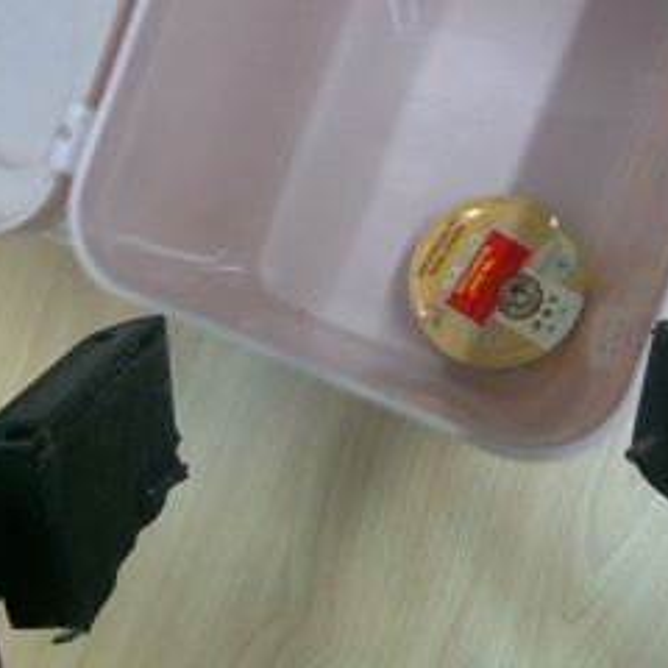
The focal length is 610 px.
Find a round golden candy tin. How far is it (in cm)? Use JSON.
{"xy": [496, 274], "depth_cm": 25.7}
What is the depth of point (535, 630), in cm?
26.4
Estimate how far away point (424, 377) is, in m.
0.269
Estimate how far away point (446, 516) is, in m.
0.272
